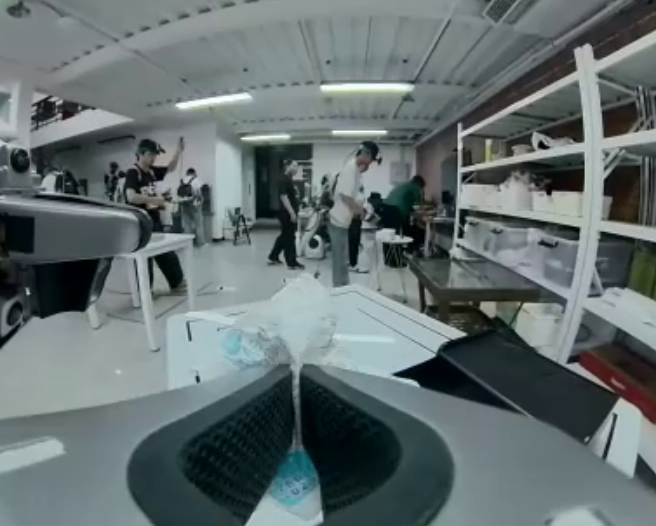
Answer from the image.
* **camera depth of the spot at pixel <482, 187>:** 2.5 meters
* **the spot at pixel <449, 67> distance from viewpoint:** 3.0 meters
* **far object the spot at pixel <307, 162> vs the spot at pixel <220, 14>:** the spot at pixel <307, 162>
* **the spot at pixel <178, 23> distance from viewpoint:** 1.7 meters
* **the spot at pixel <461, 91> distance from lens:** 3.7 meters
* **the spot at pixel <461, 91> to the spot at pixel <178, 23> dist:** 4.3 meters
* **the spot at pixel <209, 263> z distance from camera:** 3.9 meters
